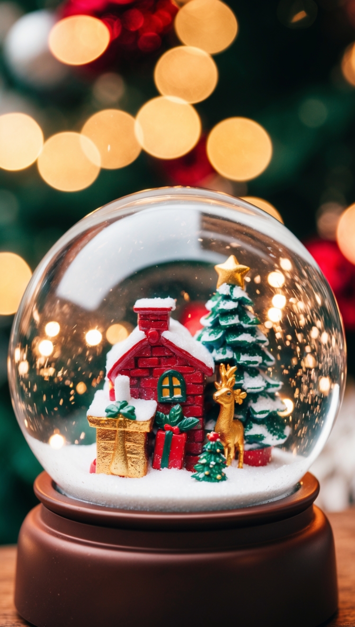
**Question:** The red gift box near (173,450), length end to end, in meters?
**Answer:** 0.014 meters or so.

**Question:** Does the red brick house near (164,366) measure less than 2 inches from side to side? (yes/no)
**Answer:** Yes.

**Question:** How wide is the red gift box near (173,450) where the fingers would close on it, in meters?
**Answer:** Best guess: 0.009 meters.

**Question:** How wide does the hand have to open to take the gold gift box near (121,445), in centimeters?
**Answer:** Roughly 1.8 centimeters.

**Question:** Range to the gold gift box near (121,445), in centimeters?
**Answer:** Somewhere near 25.7 centimeters.

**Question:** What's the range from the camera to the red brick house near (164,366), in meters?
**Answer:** Depth: 0.265 meters.

